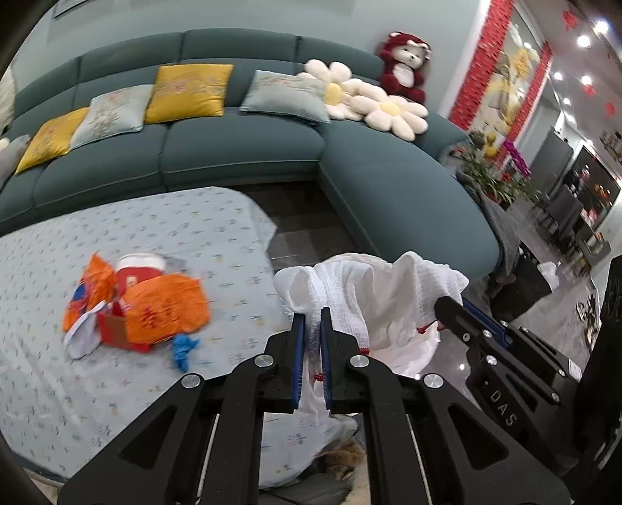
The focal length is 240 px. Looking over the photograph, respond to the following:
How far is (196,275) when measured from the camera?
36.4 centimetres

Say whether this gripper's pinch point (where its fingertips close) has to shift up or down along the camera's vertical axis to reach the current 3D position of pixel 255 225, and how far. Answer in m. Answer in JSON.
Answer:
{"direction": "up", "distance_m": 0.090}

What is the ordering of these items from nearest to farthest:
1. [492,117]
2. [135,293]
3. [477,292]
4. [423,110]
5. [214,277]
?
[135,293] < [214,277] < [477,292] < [423,110] < [492,117]

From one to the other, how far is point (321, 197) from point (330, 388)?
1319 millimetres

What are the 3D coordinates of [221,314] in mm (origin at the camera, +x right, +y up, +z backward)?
(-135, -93, -330)

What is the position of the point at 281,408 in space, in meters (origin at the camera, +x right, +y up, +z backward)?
(-0.010, -0.052, -0.066)

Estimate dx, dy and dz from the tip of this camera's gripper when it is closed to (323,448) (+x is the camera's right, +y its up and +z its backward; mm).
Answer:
(15, -222, -106)

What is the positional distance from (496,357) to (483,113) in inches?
92.02

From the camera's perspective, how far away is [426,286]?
0.426 ft

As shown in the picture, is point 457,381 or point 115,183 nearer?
point 115,183

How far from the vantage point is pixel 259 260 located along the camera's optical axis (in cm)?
41.3

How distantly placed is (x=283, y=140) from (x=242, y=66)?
670 millimetres

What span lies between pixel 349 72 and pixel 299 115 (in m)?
0.673

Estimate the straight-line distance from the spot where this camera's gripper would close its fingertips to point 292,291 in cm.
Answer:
2.1

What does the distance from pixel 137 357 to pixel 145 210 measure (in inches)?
12.86

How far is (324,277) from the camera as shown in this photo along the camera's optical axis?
12.8 cm

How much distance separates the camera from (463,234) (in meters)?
0.715

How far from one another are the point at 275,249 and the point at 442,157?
3.835 feet

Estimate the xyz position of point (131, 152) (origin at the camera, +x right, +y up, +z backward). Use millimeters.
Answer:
(-703, 391, -673)

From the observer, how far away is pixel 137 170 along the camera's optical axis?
0.693 metres

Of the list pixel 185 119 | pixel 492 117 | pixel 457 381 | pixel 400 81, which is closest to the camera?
pixel 457 381

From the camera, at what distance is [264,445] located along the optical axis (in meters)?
0.220

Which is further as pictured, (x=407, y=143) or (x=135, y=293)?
(x=407, y=143)

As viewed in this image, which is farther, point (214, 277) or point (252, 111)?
point (252, 111)

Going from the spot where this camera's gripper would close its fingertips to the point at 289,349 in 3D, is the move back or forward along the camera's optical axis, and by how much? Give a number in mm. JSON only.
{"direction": "back", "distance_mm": 44}

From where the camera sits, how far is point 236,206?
49.5 centimetres

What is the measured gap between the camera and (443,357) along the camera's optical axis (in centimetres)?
84.4
